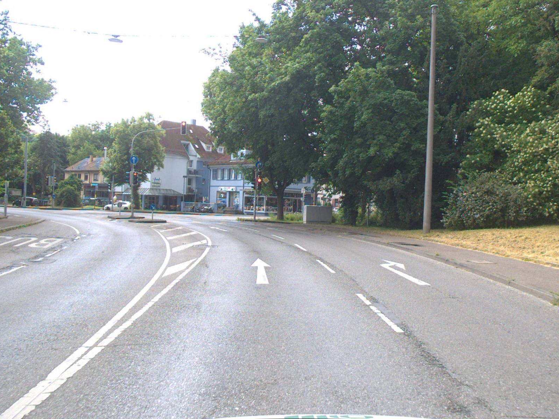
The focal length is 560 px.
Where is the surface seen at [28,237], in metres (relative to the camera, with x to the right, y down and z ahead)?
(-9.43, 1.00, 21.54)

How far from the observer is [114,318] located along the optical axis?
24.4 feet

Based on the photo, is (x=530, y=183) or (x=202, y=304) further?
(x=530, y=183)

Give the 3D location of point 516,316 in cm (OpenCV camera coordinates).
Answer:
(333, 144, 784)

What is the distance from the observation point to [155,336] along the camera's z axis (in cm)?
645

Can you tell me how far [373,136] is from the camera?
1086 inches

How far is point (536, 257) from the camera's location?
14.7 metres

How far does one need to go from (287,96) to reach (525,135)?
1434cm

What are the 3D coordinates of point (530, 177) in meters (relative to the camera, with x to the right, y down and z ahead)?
(11.24, -1.35, 24.87)

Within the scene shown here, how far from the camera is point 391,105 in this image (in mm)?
28261

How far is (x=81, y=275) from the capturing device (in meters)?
11.9

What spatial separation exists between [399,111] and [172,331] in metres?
22.4

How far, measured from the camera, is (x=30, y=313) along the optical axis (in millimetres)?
7868

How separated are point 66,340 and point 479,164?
24.2 metres

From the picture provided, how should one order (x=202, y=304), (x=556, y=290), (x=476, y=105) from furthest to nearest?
(x=476, y=105), (x=556, y=290), (x=202, y=304)

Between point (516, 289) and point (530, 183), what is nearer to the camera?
point (516, 289)

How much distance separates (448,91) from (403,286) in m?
20.5

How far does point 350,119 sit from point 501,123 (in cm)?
896

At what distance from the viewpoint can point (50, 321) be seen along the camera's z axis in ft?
24.1

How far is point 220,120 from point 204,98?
621cm

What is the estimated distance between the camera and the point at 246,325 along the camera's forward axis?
7049 millimetres

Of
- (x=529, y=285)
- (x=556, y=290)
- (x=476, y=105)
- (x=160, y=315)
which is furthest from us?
(x=476, y=105)

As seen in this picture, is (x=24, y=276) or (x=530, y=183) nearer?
(x=24, y=276)
